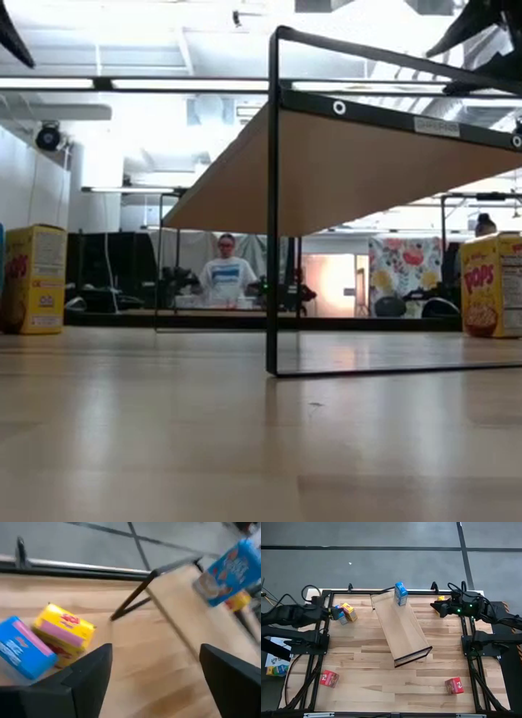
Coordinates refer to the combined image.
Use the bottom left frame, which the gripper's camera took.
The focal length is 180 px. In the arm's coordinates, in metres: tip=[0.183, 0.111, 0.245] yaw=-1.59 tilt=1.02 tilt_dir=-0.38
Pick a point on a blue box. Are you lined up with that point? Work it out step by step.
Blue box: pixel (16, 648)
Spot straight below the gripper: (73, 704)
Error right in the image ≈ -0.093 m
Error up in the image ≈ 0.036 m
Image right, in the arm's axes = (cos(yaw), sin(yaw)) = (cos(-1.59), sin(-1.59)) = (-0.019, -1.000)
Image up, in the arm's axes = (-sin(yaw), cos(yaw)) = (1.000, -0.019)
Move = error right * image right + error up * image up = -0.093 * (-0.019, -1.000) + 0.036 * (1.000, -0.019) = (0.038, 0.092) m
Goal = tip + move = (0.183, 0.111) + (0.038, 0.092) = (0.221, 0.203) m
Length of the move = sqrt(0.038^2 + 0.092^2) = 0.100 m
Lined up (within 0.02 m)? 0.100 >= 0.02, so no
